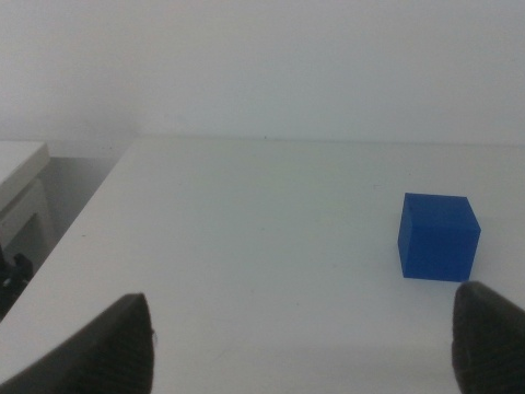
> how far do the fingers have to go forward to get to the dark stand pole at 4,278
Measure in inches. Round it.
I'd say 11 in.
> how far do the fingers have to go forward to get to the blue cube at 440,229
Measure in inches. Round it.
I'd say 9 in.
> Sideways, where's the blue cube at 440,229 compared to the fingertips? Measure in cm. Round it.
About 11 cm to the right, I think.
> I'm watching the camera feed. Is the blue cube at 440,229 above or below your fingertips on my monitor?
The blue cube at 440,229 appears above the fingertips in the photo.
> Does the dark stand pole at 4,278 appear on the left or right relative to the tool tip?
Hmm, left.
